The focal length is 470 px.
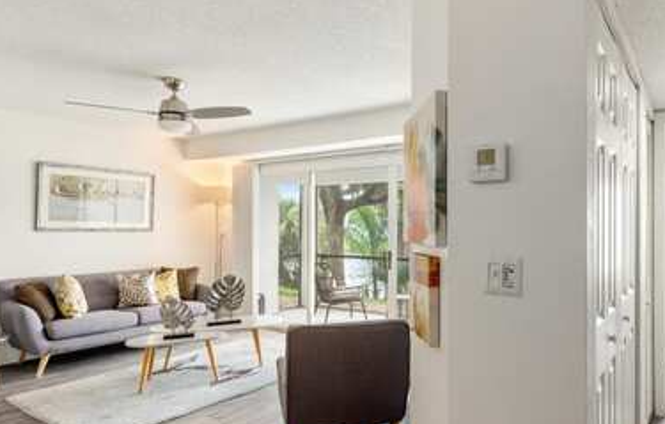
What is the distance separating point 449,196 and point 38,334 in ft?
14.8

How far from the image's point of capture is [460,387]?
4.68ft

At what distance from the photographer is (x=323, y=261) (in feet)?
20.2

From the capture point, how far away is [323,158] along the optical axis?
6.14 metres

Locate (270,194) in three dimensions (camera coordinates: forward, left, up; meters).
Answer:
(6.79, 0.77, 0.24)

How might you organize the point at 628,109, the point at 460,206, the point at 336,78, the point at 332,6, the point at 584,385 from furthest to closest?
1. the point at 336,78
2. the point at 332,6
3. the point at 628,109
4. the point at 460,206
5. the point at 584,385

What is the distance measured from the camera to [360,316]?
5.80 m

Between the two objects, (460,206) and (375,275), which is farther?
(375,275)

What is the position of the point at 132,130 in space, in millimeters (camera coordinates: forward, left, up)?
(6351, 2332, 988)

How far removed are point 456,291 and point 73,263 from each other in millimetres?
5481

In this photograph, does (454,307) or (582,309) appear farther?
(454,307)

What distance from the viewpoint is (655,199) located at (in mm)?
2946

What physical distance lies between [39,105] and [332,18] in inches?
148

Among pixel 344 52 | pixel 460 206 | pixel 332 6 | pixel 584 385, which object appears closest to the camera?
pixel 584 385

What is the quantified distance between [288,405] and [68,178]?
445 cm

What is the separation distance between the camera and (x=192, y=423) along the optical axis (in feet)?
11.1

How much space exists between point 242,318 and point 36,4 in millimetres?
3021

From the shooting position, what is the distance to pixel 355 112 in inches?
195

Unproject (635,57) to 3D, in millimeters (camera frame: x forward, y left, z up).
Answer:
(2072, -1506, 771)

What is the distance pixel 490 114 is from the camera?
1.38 metres

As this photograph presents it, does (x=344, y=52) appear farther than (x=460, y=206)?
Yes

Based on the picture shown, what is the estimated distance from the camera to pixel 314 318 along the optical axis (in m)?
6.26

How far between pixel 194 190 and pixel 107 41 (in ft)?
12.7
